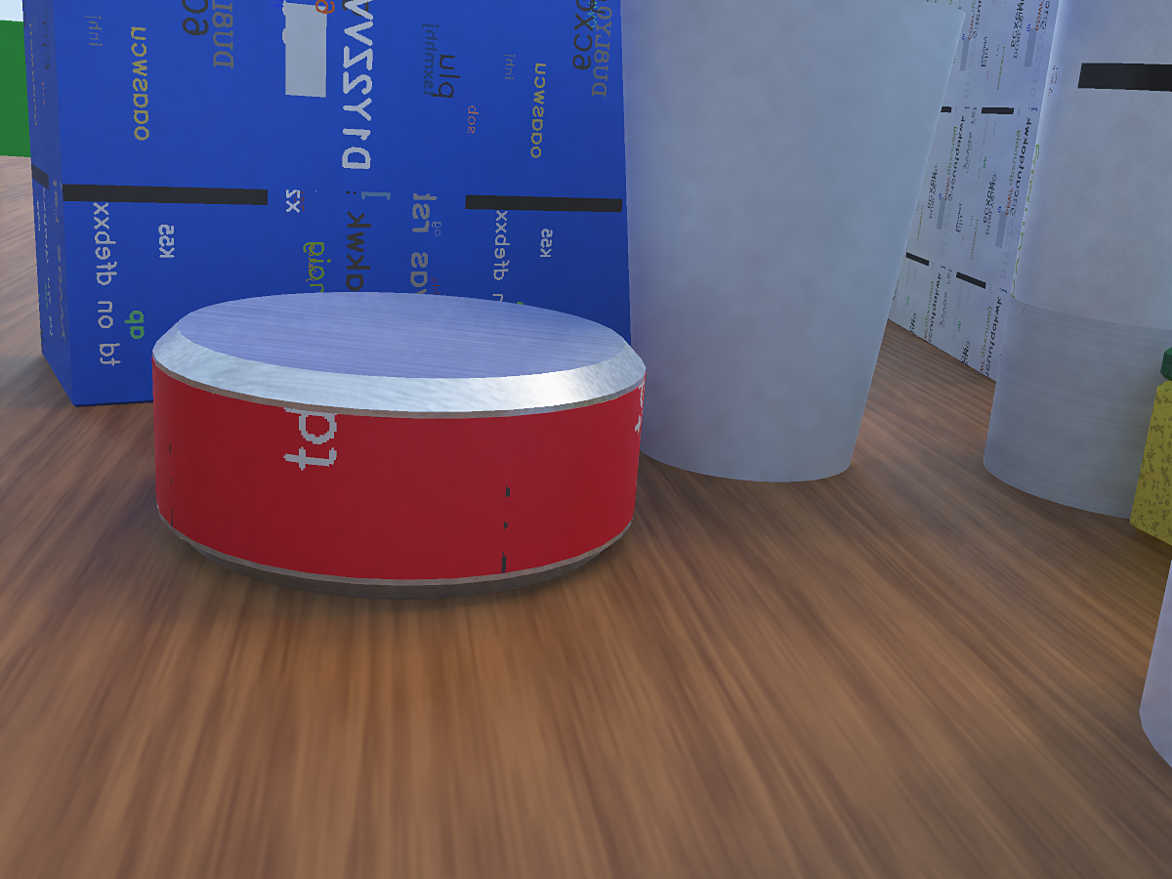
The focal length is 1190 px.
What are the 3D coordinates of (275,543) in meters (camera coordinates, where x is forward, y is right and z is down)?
(0.178, -0.046, 0.016)

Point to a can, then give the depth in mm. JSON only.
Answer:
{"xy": [396, 441], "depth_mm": 172}

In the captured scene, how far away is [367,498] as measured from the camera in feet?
0.571

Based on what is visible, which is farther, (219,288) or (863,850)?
(219,288)

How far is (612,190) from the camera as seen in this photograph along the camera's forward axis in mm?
329

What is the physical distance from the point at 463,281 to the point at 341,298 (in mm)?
82

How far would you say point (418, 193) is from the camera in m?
0.301

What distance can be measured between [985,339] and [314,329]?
25.0 centimetres

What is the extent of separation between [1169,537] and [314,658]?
16.3 cm

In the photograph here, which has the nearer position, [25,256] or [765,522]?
[765,522]

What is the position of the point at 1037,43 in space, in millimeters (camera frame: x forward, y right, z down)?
(355, 135, -118)

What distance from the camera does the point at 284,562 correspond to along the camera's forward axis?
179 millimetres

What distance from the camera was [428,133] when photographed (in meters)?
0.298

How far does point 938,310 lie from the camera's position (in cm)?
42.5

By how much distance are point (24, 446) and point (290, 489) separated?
0.099 metres

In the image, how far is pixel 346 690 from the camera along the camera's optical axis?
0.154 meters

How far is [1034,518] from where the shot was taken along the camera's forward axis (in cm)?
24.4
